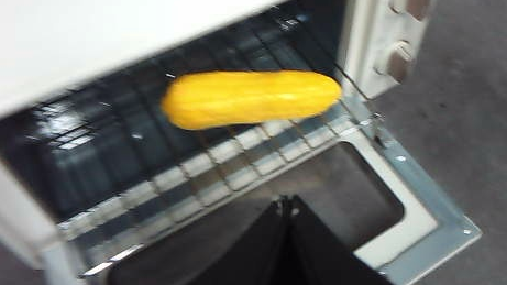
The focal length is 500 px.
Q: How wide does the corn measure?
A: 3.8 cm.
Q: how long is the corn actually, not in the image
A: 13.4 cm.
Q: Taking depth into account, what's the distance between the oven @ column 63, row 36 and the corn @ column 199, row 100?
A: 10.0 cm.
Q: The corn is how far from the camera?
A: 34.8 cm.
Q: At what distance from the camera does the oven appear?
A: 27.8 cm.
